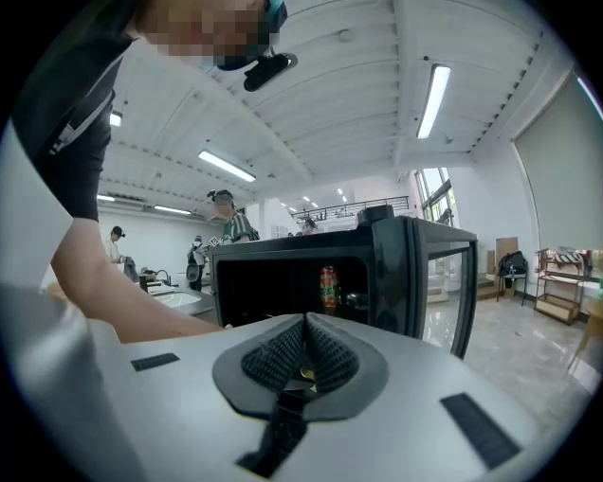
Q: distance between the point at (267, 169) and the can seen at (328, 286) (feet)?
About 10.7 ft.

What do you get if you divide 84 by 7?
84 divided by 7 is 12.

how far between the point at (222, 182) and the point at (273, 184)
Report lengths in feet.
About 4.4 ft apart.

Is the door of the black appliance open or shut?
Open

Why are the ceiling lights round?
The ceiling lights aren't round; they are long and straight.

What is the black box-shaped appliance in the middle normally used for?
It looks like a microwave oven, which is used for heating food.

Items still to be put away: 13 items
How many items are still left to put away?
There are 13 items still left to put away.

